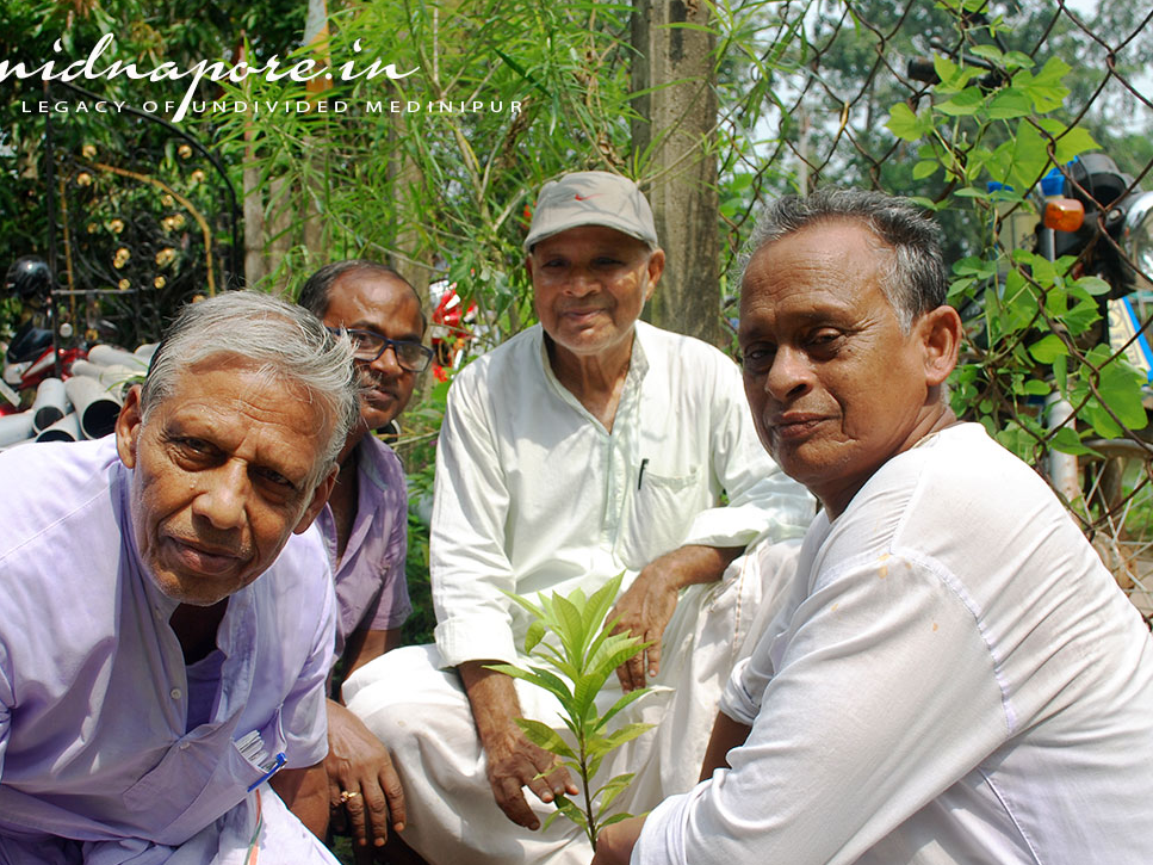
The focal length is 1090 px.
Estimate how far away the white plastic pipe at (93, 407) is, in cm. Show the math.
Edges: (75, 376), (99, 438)
Actual span ≈ 21.5 cm
Apparent span = √((99 − 75)² + (438 − 376)²) = 66 px
Depth = focal length × actual span / apparent span = 1090 × 21.5 / 66 = 355.1 cm
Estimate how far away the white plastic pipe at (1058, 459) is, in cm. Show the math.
Edges: (1056, 392), (1067, 500)
Actual span ≈ 32.8 cm
Apparent span = √((1067 − 1056)² + (500 − 392)²) = 109 px
Depth = focal length × actual span / apparent span = 1090 × 32.8 / 109 = 328.0 cm
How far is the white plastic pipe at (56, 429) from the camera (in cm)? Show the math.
Edges: (35, 439), (80, 429)
Actual span ≈ 15.4 cm
Apparent span = √((80 − 35)² + (439 − 429)²) = 46 px
Depth = focal length × actual span / apparent span = 1090 × 15.4 / 46 = 364.9 cm
